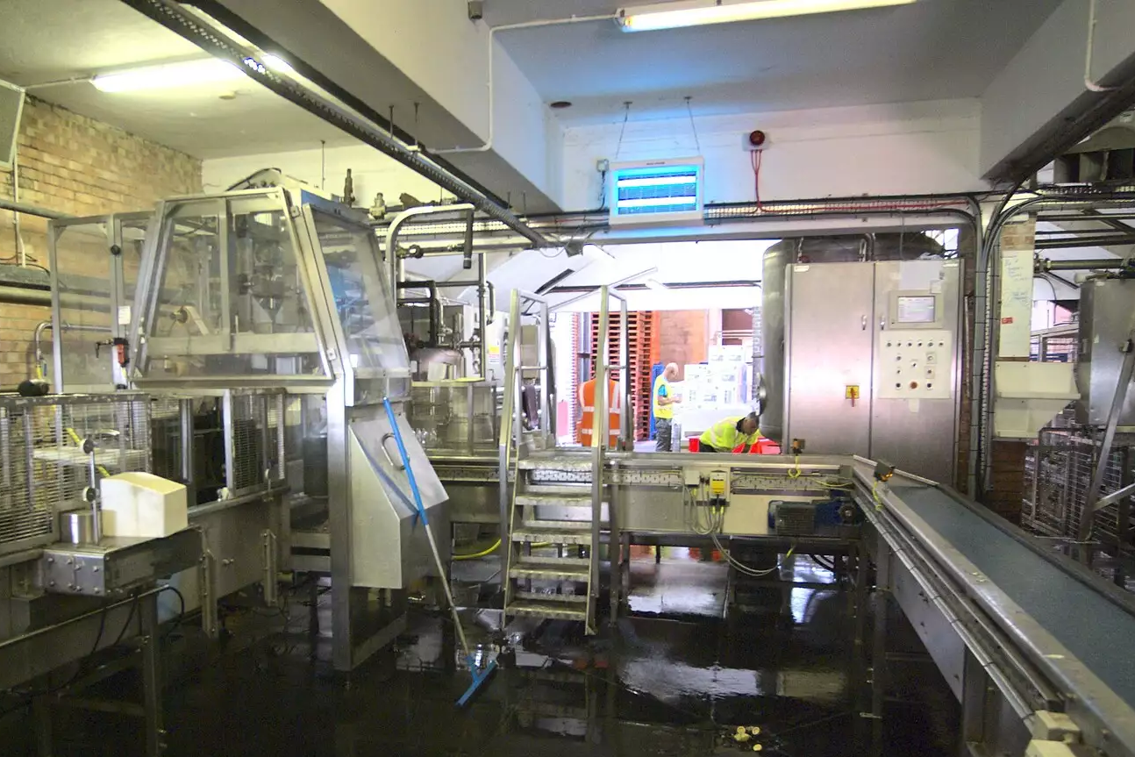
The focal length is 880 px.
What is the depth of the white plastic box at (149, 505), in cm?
297.3
